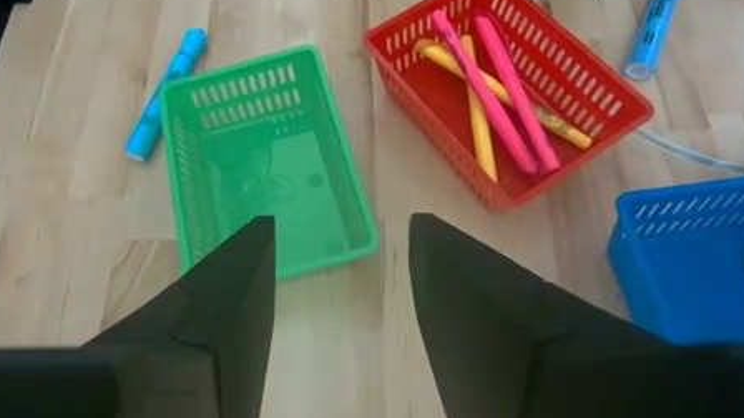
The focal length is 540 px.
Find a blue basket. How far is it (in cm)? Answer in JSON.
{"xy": [690, 226], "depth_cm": 32.3}
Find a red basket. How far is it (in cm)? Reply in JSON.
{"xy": [575, 85], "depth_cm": 36.0}
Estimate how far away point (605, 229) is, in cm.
34.5
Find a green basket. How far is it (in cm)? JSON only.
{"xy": [261, 163], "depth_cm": 39.8}
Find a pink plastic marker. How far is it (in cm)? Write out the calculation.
Location: (494, 110)
Edge pixels: (435, 12), (532, 174)
Size in pixels = √((532 - 435)² + (174 - 12)²) = 189 px
Actual size ≈ 13.0 cm
Depth = focal length · actual size / size in pixels = 540 · 13.0 / 189 = 37.1 cm
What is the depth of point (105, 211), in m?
0.397
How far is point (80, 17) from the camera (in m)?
0.492
